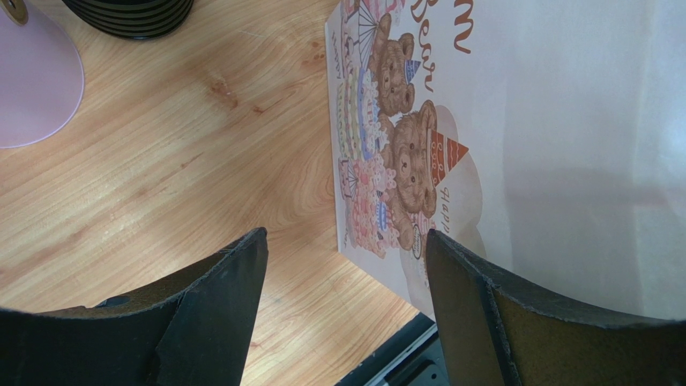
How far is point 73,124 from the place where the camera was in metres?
0.256

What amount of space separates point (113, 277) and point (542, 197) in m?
0.303

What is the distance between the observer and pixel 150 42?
10.54 inches

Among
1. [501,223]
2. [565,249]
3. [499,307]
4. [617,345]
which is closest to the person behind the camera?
[617,345]

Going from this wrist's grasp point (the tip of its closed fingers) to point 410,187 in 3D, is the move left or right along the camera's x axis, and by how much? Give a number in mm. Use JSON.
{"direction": "right", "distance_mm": 34}

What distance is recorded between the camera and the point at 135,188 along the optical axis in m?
0.273

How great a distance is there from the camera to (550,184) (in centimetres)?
10.5

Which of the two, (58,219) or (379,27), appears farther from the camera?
(58,219)

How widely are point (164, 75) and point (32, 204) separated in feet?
0.442

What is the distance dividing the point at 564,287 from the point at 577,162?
0.037m

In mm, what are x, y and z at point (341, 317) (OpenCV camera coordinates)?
(-7, 118, 339)

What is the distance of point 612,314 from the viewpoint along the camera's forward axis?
0.068 m

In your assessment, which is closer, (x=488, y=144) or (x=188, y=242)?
(x=488, y=144)

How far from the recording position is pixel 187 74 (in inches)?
10.94

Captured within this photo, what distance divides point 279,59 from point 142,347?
282mm

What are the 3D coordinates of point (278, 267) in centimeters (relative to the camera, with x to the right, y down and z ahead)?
(-6.3, 6.4, 31.5)

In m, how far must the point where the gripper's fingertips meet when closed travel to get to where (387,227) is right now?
0.074

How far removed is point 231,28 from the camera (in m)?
0.286

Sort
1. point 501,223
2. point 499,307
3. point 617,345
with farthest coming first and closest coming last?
point 501,223 → point 499,307 → point 617,345

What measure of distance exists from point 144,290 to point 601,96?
0.126 m

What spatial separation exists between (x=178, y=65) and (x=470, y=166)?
0.247 m

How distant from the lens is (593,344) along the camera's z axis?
0.049m

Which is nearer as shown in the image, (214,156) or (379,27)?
(379,27)

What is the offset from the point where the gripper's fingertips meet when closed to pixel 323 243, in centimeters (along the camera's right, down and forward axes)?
(-2.2, 2.5, 17.8)

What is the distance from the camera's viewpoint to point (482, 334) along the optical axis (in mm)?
87

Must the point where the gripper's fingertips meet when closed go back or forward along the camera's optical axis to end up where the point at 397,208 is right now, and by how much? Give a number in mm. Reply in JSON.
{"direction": "forward", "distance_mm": 53}

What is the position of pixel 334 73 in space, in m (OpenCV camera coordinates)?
(-0.011, -0.103, 0.292)
